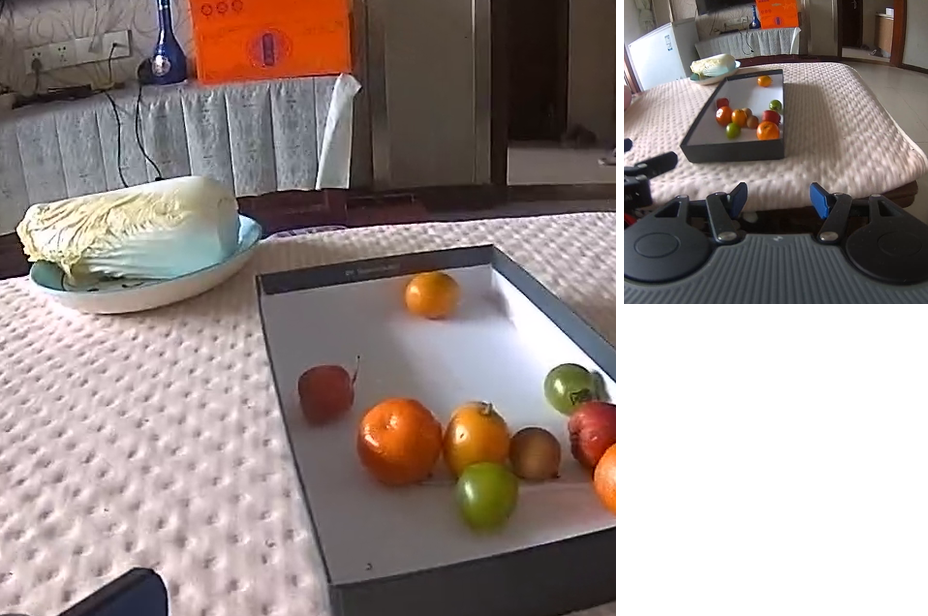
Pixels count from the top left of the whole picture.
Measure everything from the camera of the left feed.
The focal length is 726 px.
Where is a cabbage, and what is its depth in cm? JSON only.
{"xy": [125, 230], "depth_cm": 53.9}
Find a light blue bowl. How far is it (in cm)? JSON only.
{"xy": [174, 288], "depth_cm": 51.6}
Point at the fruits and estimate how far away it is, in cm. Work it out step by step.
Pixel: (483, 449)
Opposite edges: (443, 443), (508, 428)
Size in pixels = √((508 - 443)² + (443 - 428)²) = 67 px
Real size ≈ 3.0 cm
Distance = focal length · real size / size in pixels = 726 · 3.0 / 67 = 32.5 cm
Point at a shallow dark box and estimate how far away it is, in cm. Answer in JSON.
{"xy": [532, 586], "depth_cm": 25.3}
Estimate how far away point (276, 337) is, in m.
0.474
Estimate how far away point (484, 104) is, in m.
2.193
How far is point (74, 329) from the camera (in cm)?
51.8
